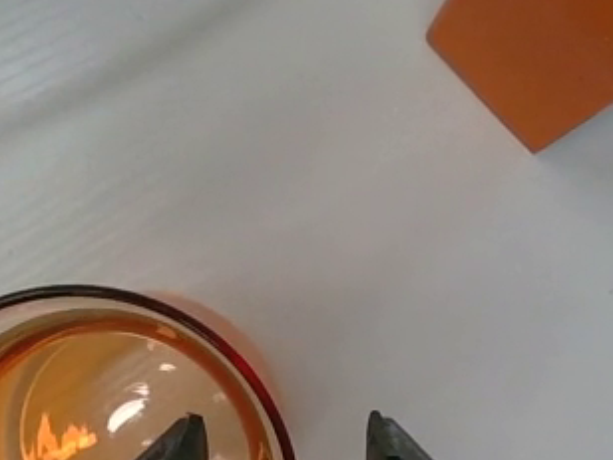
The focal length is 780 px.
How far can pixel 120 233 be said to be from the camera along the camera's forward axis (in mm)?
251

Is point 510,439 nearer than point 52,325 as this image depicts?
No

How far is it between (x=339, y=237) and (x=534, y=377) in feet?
0.266

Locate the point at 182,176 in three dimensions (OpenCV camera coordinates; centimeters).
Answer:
(-4.0, -1.7, 25.6)

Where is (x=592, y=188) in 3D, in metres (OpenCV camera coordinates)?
(0.099, -0.014, 0.273)

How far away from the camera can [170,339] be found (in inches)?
9.17

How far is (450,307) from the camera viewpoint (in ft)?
0.852

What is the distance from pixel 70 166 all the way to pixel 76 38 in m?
0.042

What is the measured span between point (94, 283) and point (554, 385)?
0.156 m

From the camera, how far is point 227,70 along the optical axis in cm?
26.4

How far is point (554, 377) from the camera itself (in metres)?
0.260

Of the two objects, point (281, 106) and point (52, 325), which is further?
point (281, 106)

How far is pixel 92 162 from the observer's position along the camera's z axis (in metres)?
0.254

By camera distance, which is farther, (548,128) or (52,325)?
(548,128)

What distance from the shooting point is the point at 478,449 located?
0.830 ft

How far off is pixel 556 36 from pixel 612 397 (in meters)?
0.123

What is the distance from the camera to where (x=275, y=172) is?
260 millimetres
